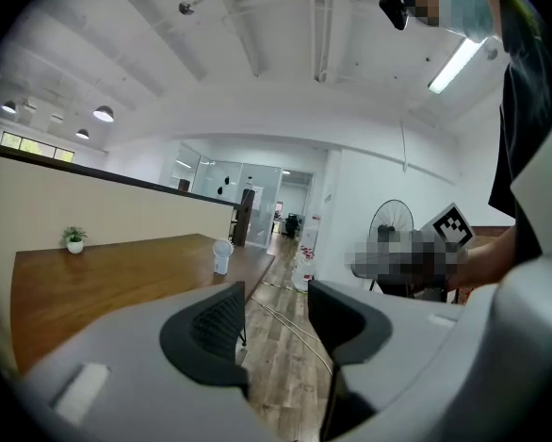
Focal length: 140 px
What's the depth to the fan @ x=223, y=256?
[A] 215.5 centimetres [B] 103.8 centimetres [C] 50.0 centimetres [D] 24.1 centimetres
C
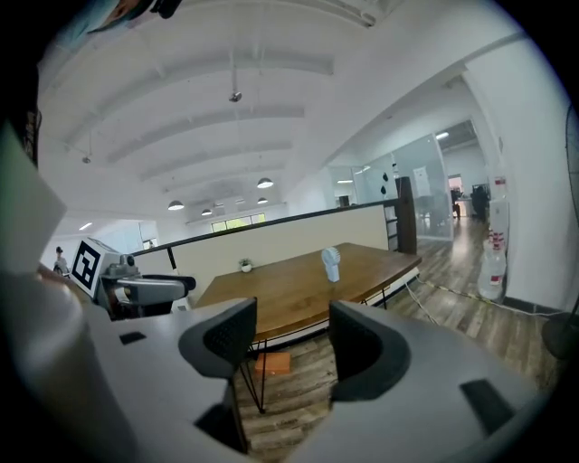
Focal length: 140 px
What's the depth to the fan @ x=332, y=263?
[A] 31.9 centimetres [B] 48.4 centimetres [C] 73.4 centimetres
B
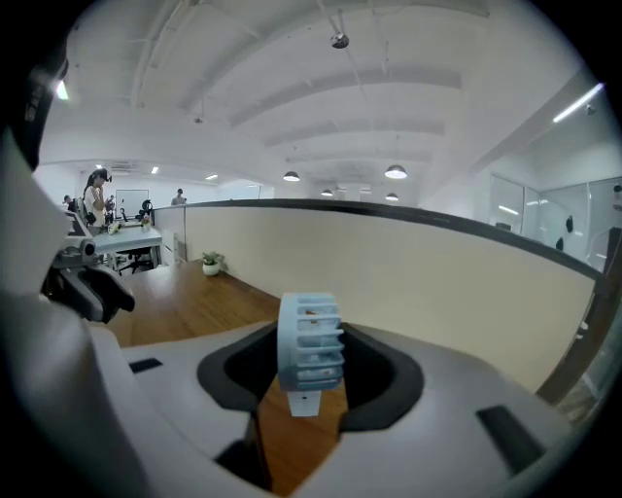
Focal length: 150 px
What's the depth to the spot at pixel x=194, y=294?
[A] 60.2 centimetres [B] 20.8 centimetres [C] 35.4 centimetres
C
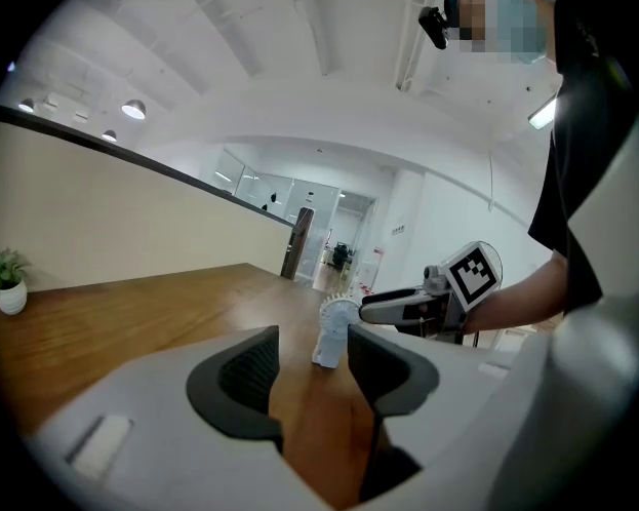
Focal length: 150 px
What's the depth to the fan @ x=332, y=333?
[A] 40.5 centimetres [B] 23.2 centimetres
B
